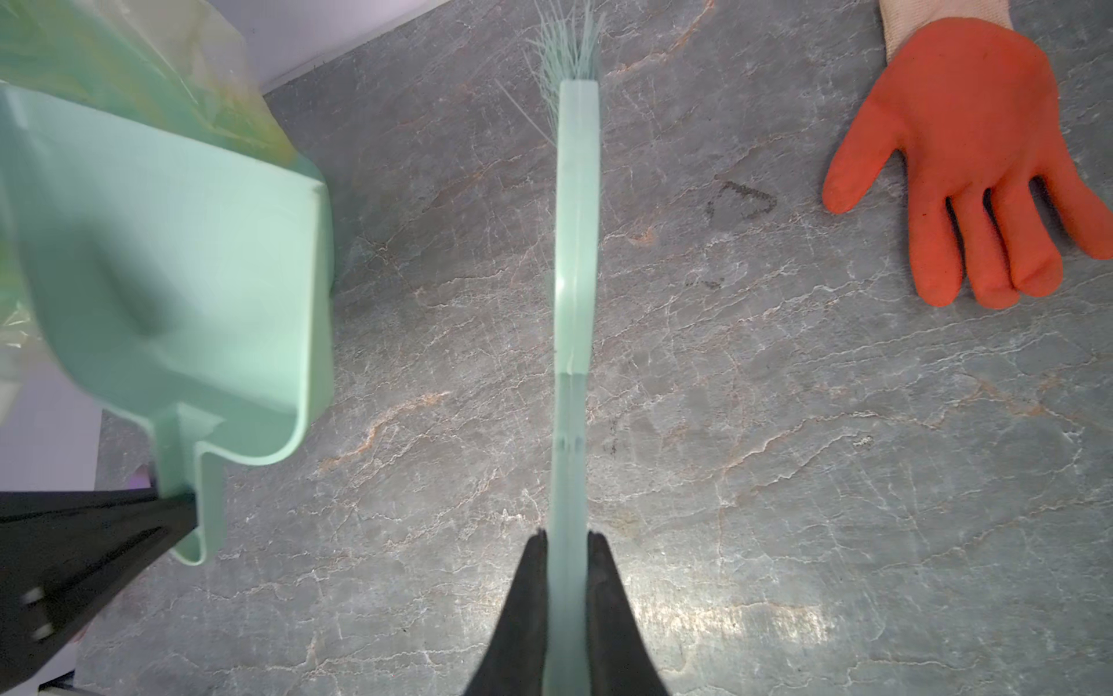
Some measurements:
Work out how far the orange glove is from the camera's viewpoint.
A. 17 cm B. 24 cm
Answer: B.
